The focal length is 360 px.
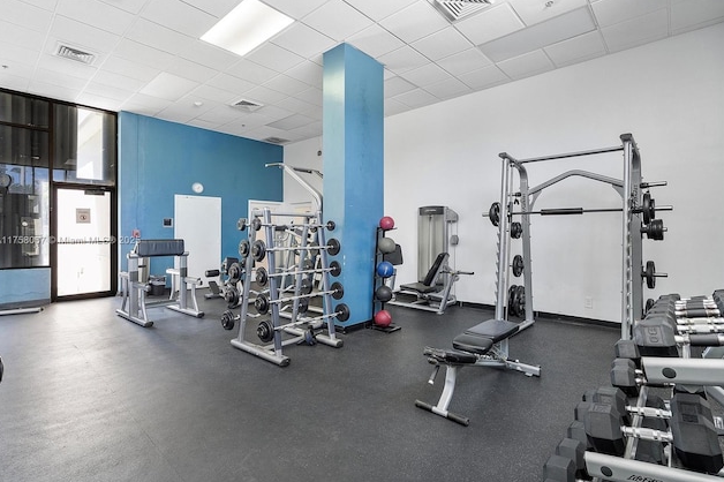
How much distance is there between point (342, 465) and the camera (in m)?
1.74

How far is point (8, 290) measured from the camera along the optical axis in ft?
17.5

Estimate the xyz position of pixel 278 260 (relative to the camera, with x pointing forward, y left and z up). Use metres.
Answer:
(6.63, 1.52, -0.34)

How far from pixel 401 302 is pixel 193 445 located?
13.3 feet

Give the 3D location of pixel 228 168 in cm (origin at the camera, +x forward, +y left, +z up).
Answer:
(774, 283, 154)

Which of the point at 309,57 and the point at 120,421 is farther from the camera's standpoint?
the point at 309,57

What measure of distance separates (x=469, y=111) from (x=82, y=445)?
5.60 metres

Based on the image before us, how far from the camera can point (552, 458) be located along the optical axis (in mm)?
1315

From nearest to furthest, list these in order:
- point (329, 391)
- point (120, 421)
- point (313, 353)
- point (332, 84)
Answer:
1. point (120, 421)
2. point (329, 391)
3. point (313, 353)
4. point (332, 84)

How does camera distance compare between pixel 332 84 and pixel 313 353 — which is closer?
pixel 313 353

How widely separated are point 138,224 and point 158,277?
1008 millimetres

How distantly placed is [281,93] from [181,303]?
11.2 ft

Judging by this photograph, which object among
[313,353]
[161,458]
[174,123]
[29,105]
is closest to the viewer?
[161,458]

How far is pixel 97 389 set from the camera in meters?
2.59

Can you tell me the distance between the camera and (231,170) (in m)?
7.78

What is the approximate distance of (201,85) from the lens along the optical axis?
5215mm

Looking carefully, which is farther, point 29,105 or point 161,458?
point 29,105

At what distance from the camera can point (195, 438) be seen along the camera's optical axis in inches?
76.8

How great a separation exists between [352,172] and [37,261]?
521 centimetres

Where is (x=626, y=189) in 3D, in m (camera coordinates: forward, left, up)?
(2.86, -2.08, 0.40)

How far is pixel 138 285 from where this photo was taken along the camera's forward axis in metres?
4.52

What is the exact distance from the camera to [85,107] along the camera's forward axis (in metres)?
5.97

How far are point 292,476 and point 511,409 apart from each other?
1403mm
